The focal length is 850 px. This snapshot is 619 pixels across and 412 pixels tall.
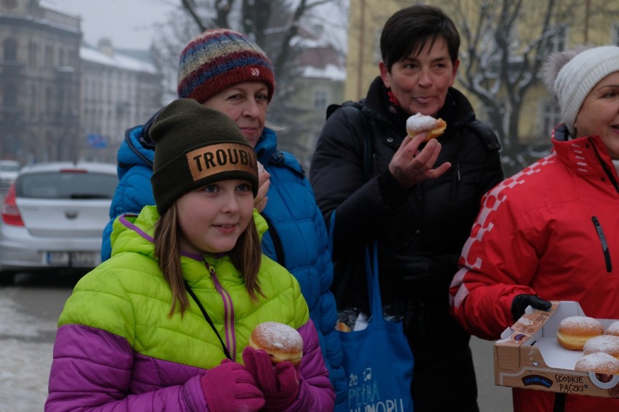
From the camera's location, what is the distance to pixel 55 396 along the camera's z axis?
6.94 ft

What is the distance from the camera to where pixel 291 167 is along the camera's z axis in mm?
2975

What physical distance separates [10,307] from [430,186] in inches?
305

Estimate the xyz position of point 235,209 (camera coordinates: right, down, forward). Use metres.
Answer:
(-0.21, 0.01, 2.36)

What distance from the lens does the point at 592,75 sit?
2.96 m

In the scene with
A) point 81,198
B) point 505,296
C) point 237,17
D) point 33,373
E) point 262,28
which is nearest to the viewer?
point 505,296

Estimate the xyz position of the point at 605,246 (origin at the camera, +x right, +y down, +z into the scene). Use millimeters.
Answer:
(974, 133, 2783)

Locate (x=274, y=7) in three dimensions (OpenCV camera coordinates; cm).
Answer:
(-161, -906, 3859)

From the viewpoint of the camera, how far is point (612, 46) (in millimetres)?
3180

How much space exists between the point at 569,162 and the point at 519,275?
0.44 meters

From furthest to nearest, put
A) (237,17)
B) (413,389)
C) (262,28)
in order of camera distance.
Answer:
1. (237,17)
2. (262,28)
3. (413,389)

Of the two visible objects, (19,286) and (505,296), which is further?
(19,286)

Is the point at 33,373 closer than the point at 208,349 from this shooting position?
No

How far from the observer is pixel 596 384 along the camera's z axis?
7.17 ft

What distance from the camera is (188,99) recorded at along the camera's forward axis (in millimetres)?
2549

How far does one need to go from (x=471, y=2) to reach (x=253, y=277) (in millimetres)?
33248

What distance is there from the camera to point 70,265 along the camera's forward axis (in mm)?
10930

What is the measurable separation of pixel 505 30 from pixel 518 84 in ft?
11.0

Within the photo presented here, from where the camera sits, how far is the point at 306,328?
255cm

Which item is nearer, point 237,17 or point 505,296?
point 505,296

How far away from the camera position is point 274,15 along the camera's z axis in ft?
132

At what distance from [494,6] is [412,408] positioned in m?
30.2

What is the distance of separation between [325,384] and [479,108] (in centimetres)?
4075
